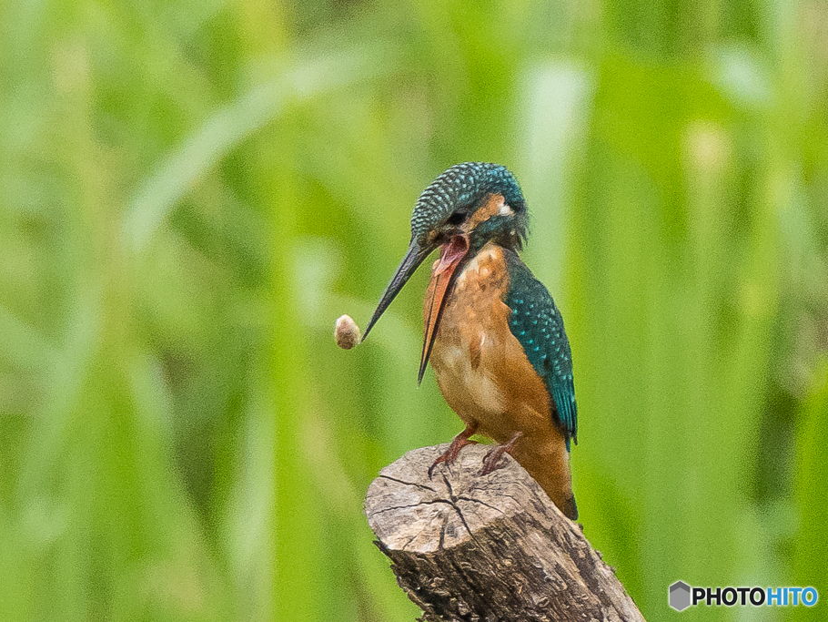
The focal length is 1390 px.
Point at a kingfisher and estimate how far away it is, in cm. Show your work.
Pixel: (490, 327)
Endpoints: (446, 170), (569, 517)
Size in pixels = sqrt((569 - 446)^2 + (517 - 170)^2) = 368 px
Real size: about 12.7 cm
Depth = focal length * real size / size in pixels = 1390 * 12.7 / 368 = 48.0 cm
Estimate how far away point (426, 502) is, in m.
0.462
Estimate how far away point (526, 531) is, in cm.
45.2
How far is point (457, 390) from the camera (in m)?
0.482
